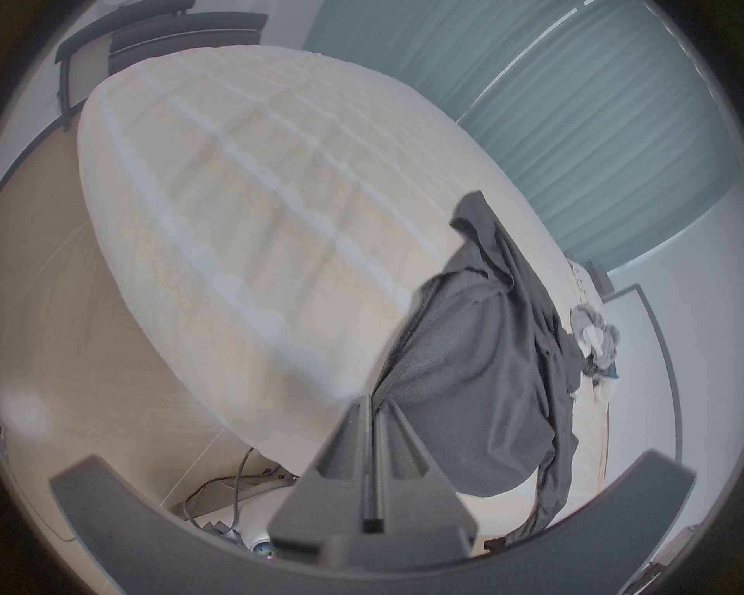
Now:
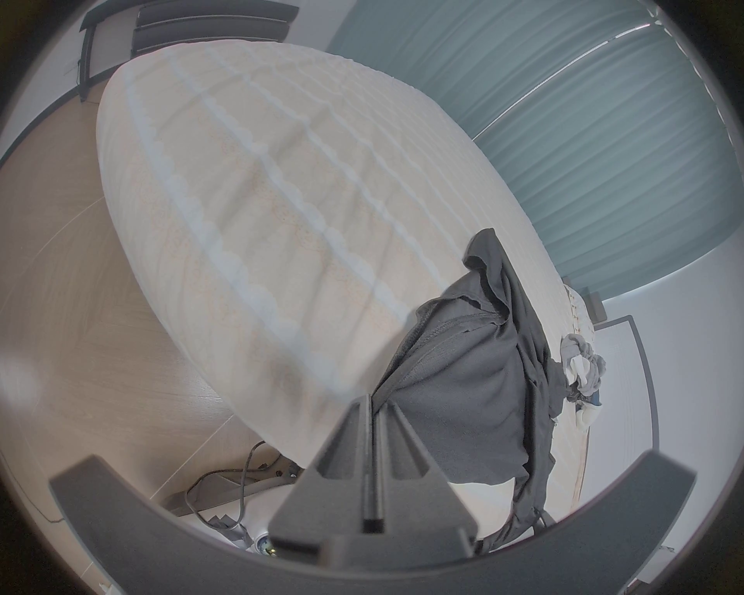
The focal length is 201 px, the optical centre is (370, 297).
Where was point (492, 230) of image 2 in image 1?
[479, 193]
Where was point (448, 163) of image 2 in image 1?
[426, 136]
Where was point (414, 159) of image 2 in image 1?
[386, 130]
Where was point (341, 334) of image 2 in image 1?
[293, 289]
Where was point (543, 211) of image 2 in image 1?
[536, 187]
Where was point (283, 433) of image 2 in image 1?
[230, 410]
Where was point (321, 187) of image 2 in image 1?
[278, 152]
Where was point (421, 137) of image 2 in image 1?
[394, 114]
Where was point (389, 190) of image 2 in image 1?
[355, 154]
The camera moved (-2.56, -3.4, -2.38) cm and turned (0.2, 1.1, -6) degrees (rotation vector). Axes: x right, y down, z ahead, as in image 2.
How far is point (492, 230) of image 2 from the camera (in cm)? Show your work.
Match in image 1: (479, 193)
Lens distortion: too large to triangulate
Depth by eye ≈ 30.5 cm
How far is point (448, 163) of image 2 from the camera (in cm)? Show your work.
Match in image 1: (426, 136)
Lens distortion: too large to triangulate
Depth by eye ≈ 39.2 cm
